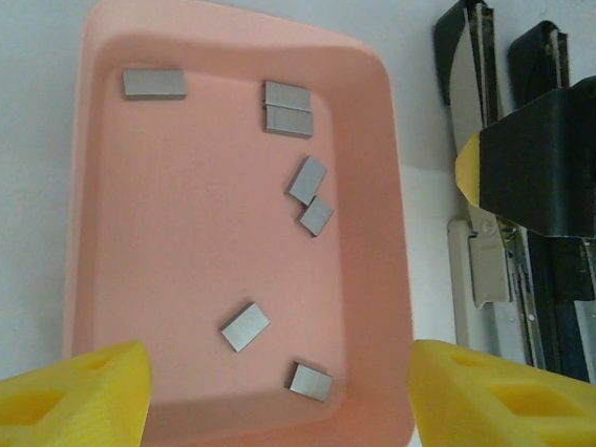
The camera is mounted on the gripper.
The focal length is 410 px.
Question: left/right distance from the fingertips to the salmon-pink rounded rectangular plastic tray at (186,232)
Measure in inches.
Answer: Around 1.6 inches left.

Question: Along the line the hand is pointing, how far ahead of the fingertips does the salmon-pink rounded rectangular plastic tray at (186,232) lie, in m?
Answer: Looks like 0.091 meters.

